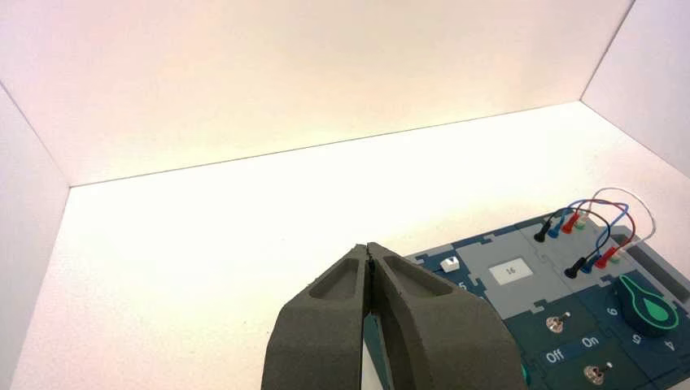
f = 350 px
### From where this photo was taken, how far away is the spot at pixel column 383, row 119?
Looks like 0.720 meters.

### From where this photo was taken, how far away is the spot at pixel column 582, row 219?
Looks like 0.481 meters.

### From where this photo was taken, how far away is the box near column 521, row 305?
Looks like 0.395 meters.

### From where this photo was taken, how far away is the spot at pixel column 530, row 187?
Looks like 0.646 meters.

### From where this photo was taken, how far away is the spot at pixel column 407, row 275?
Looks like 0.102 meters.

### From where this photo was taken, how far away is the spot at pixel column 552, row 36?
Looks like 0.700 meters.

